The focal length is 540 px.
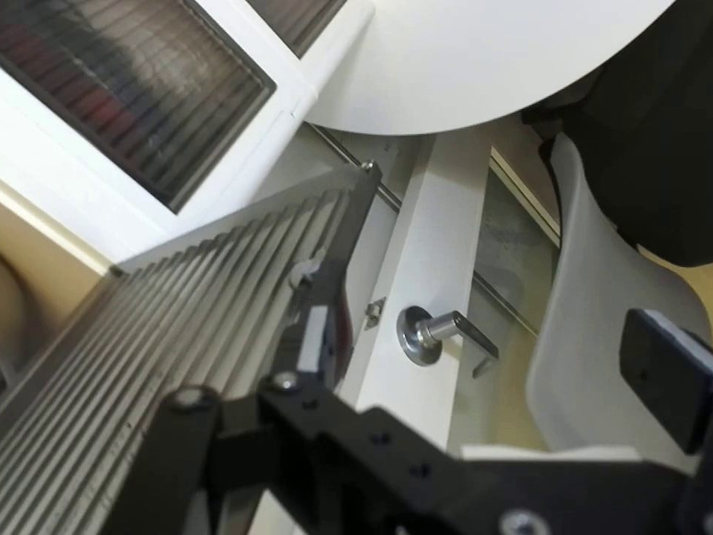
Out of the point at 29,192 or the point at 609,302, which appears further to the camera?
the point at 609,302

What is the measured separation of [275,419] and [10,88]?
0.307m

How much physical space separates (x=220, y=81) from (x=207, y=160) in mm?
88

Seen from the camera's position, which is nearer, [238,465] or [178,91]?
[238,465]

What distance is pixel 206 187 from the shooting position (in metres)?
0.400

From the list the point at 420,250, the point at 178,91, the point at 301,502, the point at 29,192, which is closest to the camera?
the point at 301,502

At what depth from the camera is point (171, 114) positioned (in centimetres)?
40.7

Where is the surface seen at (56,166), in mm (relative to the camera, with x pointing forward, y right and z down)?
(322, -173, -59)

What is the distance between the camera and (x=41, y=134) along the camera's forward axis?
32.2 centimetres

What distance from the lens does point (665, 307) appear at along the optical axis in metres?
1.018

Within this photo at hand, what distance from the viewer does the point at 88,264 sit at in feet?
1.063

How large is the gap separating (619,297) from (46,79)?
87.5 cm

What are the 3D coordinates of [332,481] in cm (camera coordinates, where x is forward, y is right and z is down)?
(9.6, -0.4, 3.8)

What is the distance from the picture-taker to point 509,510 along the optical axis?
0.074 metres

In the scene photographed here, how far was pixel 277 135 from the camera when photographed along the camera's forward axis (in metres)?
0.478

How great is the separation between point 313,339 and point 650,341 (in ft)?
0.295

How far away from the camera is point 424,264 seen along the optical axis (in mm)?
875

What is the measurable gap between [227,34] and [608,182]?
746 mm

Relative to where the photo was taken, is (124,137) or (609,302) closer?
(124,137)

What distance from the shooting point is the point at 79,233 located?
1.037ft

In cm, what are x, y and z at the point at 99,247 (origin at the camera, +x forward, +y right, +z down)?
(32.2, -14.9, -1.2)

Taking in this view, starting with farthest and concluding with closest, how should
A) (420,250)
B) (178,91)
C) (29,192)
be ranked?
(420,250) → (178,91) → (29,192)

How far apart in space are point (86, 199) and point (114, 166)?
0.107 ft
